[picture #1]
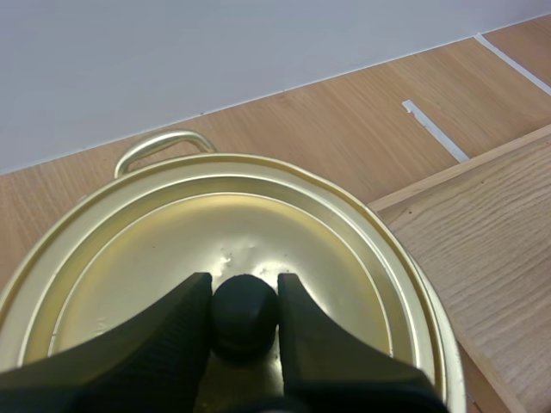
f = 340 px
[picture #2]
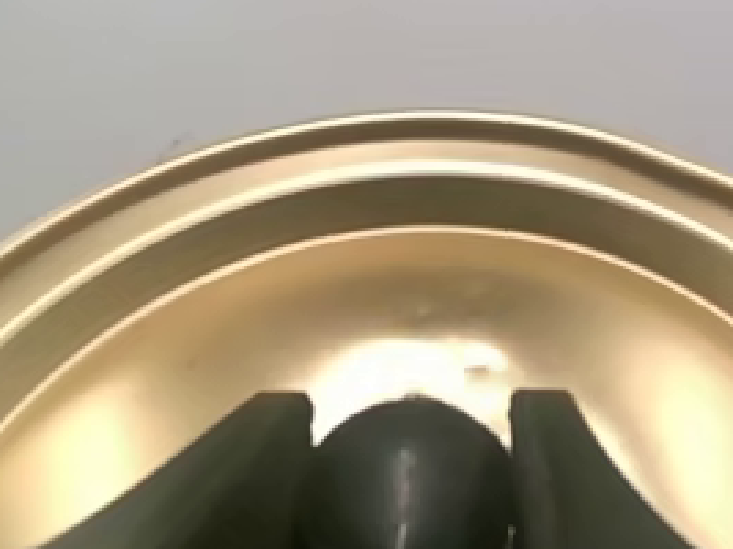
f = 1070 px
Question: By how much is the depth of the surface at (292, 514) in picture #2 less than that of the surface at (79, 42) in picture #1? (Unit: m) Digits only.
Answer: 0.080

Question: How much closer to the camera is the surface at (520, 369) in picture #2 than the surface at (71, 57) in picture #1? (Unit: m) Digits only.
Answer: 0.036

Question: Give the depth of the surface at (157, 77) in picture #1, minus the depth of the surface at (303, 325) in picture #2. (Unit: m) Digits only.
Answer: 0.072

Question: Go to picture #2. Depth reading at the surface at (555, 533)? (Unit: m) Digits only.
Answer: 0.084

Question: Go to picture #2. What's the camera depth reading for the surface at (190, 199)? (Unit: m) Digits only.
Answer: 0.169

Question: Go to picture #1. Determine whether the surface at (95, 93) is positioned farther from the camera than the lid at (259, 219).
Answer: Yes

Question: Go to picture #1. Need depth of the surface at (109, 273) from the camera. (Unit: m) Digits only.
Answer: 0.126

